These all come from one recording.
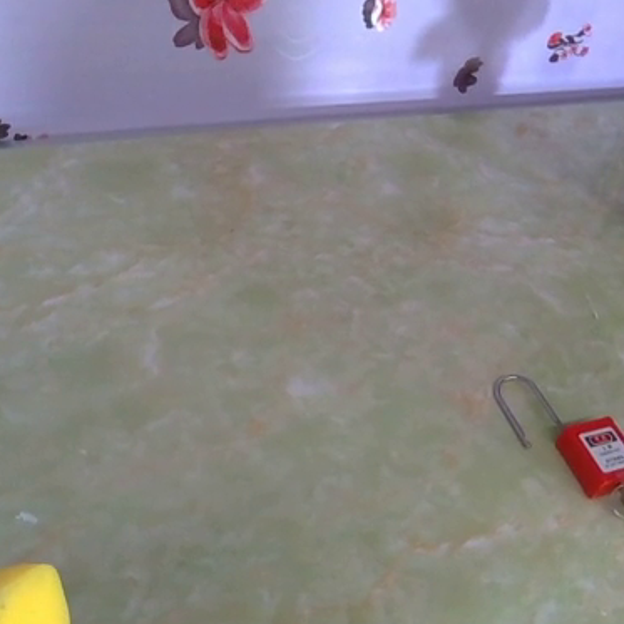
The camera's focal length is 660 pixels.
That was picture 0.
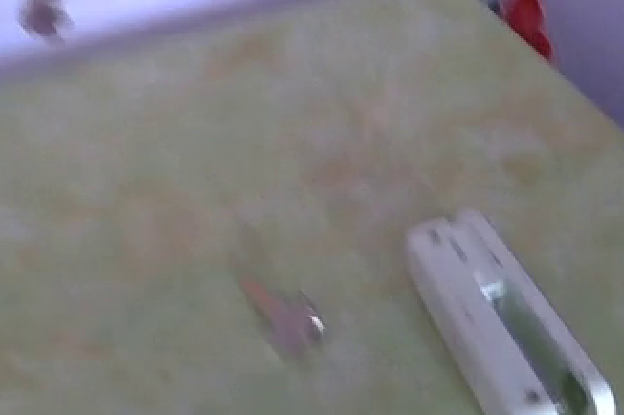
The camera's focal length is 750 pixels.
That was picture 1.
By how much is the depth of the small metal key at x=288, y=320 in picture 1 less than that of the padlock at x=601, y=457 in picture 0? 8.7 cm
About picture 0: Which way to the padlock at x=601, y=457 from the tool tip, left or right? right
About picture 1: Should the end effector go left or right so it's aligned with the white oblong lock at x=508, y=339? right
